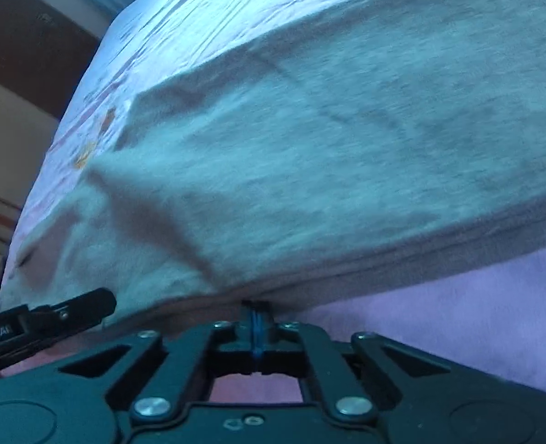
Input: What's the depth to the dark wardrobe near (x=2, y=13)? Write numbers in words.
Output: One hundred thirty-four centimetres
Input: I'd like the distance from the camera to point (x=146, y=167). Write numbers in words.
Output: Twenty-three centimetres
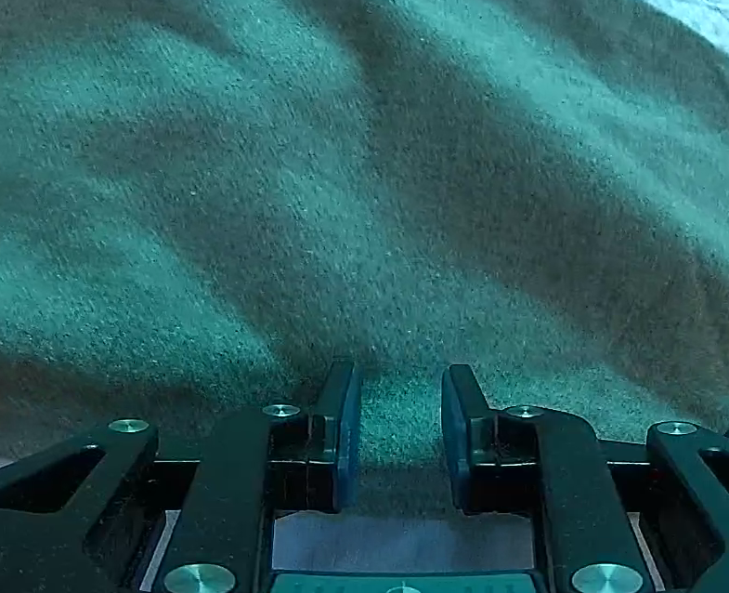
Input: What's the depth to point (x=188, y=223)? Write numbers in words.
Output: Seventeen centimetres
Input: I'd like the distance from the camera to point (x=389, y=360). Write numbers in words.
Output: Eighteen centimetres
